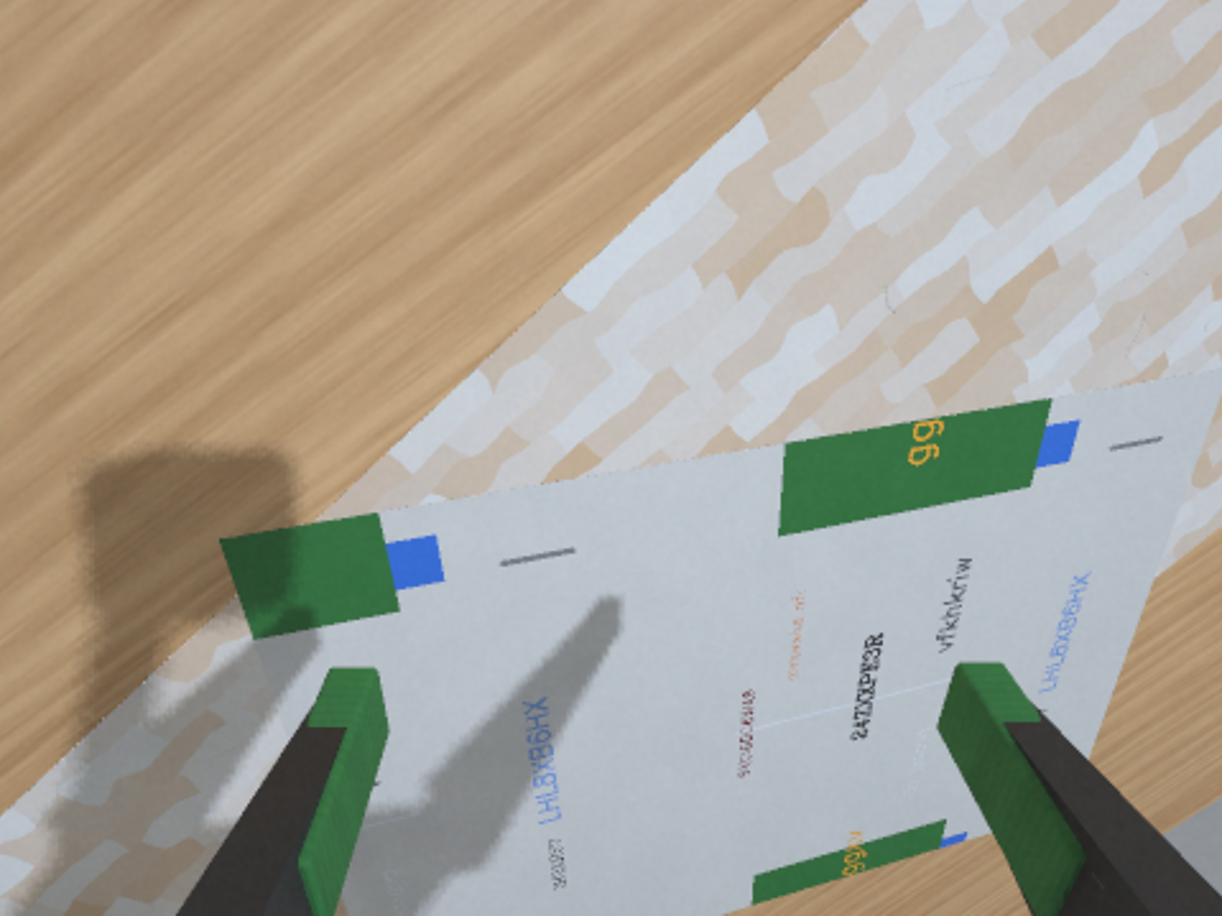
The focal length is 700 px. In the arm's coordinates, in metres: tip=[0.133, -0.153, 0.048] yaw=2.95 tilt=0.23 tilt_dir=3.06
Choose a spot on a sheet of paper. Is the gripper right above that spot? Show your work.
Sheet of paper: pixel (720, 649)
Where the gripper would land: (549, 429)
Offset right in the picture ≈ 0.051 m
Offset up in the picture ≈ -0.082 m
Picture right, in the arm's axes = (cos(yaw), sin(yaw)) = (cos(2.95), sin(2.95)) = (-0.982, 0.190)
Picture up, in the arm's axes = (-sin(yaw), cos(yaw)) = (-0.190, -0.982)
Move = offset right × picture right + offset up × picture up = 0.051 × (-0.982, 0.190) + (-0.082) × (-0.190, -0.982) = (-0.035, 0.090) m
Target = tip + move = (0.133, -0.153) + (-0.035, 0.090) = (0.098, -0.063) m
Distance to move = √((-0.035)² + 0.090²) = 0.097 m
Lined up (within 0.02 m)? 0.097 ≥ 0.02, so no
